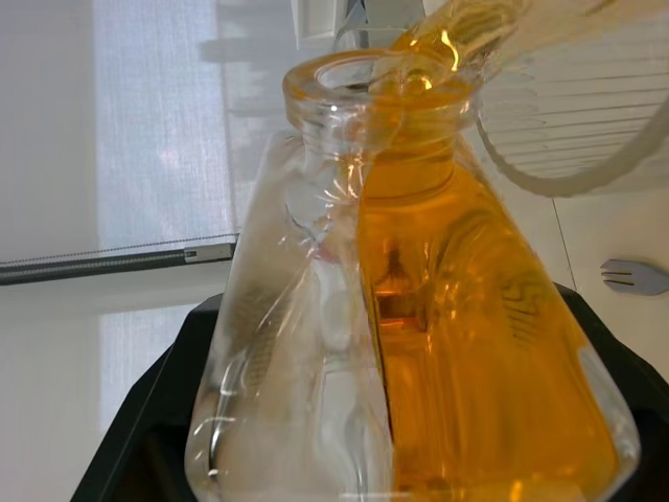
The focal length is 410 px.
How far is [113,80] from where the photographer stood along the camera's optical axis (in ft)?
2.340

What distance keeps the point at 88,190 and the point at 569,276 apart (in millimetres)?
746

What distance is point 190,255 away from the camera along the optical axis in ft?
2.427

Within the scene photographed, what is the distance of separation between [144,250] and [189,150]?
19.4 centimetres

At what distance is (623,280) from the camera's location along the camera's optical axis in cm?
19.1

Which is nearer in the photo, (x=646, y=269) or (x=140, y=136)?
(x=646, y=269)

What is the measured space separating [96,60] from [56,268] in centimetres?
36.1

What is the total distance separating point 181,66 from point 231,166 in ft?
0.634

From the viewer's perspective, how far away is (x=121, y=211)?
72.6 centimetres

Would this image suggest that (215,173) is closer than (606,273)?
No

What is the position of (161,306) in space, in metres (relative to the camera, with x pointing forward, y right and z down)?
(0.712, -0.294, 0.103)

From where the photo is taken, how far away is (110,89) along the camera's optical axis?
0.713 meters

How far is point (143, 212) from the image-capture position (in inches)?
28.79

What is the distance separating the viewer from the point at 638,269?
0.181m

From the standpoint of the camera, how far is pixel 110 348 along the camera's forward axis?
69.6cm

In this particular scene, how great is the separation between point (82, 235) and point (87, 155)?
0.139m

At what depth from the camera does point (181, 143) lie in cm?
74.0

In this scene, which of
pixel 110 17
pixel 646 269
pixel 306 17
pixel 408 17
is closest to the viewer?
pixel 646 269

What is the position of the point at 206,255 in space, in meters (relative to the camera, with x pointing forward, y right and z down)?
(0.754, -0.229, 0.016)

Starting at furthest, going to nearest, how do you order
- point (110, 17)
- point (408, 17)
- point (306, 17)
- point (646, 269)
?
point (110, 17) > point (306, 17) > point (408, 17) > point (646, 269)

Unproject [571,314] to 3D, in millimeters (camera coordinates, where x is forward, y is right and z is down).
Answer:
(71, 41, 12)

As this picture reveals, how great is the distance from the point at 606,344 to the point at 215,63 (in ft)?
2.613

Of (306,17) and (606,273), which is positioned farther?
(306,17)
